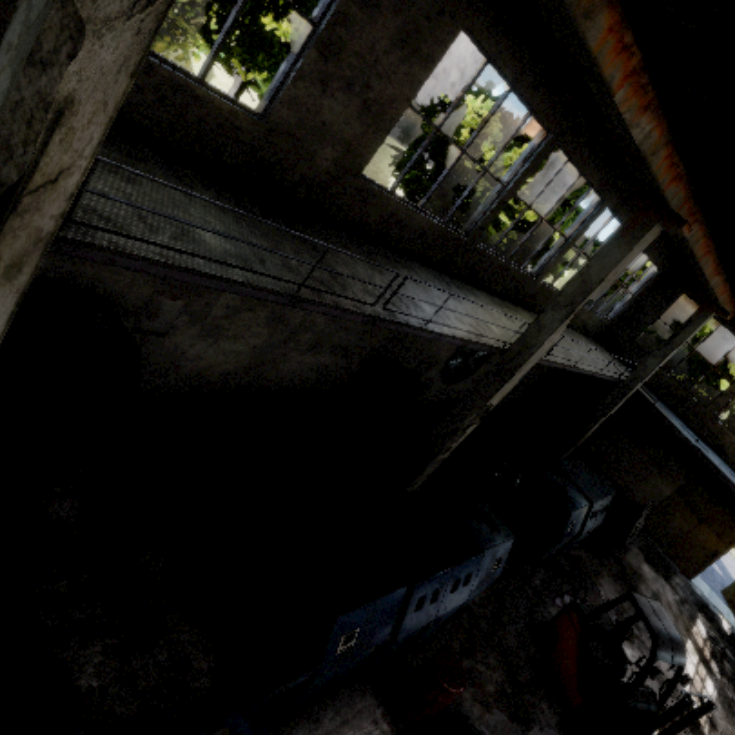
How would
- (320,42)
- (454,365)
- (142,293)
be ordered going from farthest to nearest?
1. (454,365)
2. (142,293)
3. (320,42)

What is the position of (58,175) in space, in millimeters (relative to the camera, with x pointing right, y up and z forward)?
(-1847, 1159, 3805)

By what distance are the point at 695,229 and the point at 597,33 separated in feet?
23.0

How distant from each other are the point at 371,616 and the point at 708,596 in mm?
20998

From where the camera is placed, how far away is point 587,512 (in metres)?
14.6

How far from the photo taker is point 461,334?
9.87 meters

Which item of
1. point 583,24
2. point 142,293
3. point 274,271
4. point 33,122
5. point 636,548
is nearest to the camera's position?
point 33,122

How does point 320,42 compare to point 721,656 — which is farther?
point 721,656

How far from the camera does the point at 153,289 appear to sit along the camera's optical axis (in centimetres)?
880

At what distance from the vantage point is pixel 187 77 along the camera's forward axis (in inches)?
275

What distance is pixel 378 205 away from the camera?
1011 cm

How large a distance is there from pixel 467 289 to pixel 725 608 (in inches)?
744

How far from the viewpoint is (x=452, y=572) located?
27.9ft

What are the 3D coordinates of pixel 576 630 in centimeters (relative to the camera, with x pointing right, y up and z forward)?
(413, -519, 1086)

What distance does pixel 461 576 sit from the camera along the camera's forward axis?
8.84m

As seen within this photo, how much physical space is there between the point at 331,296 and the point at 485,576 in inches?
233

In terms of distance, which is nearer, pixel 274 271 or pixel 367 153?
pixel 274 271

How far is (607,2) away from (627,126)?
78.6 inches

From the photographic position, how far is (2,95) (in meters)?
3.54

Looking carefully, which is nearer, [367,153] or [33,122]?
[33,122]

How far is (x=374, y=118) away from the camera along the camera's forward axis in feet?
28.7

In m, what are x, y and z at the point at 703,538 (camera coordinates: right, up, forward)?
(12.60, -6.41, 20.29)

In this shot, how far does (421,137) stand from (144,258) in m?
20.1
